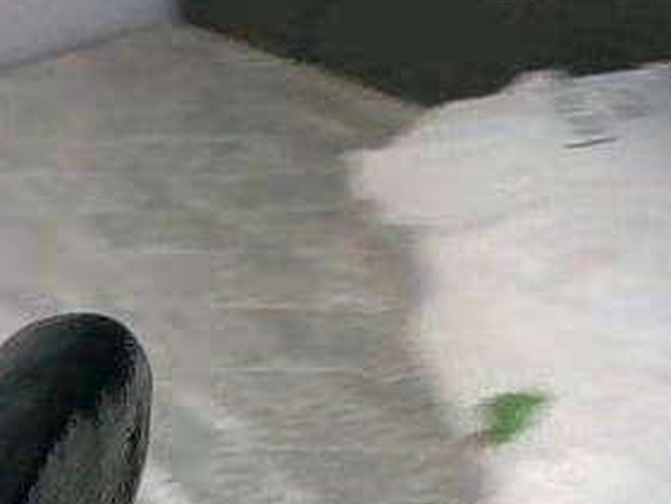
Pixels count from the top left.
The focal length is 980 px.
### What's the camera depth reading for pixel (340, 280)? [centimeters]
84.5 cm from the camera.

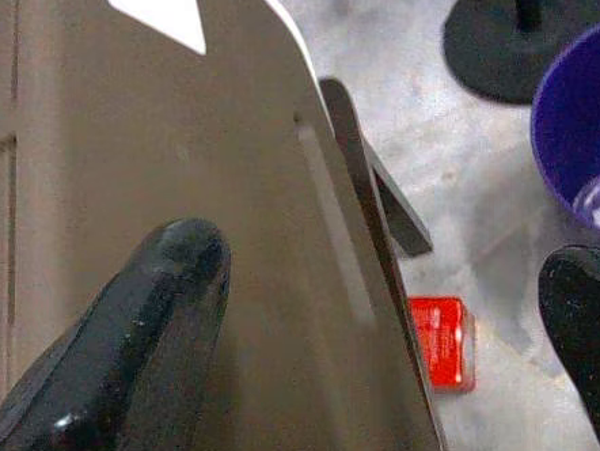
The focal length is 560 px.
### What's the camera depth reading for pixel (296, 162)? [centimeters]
28.9 cm from the camera.

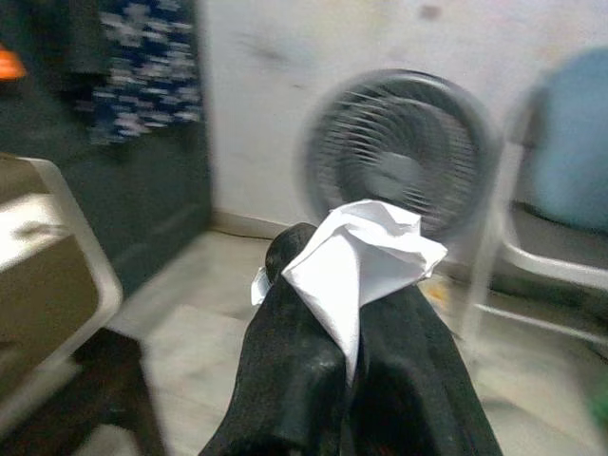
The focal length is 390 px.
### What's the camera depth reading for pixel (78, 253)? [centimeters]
44.6 cm from the camera.

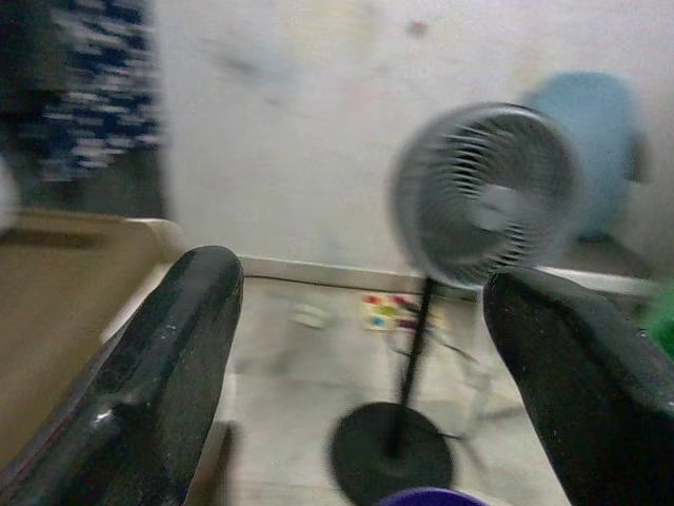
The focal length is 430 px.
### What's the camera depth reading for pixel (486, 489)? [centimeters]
90.7 cm from the camera.

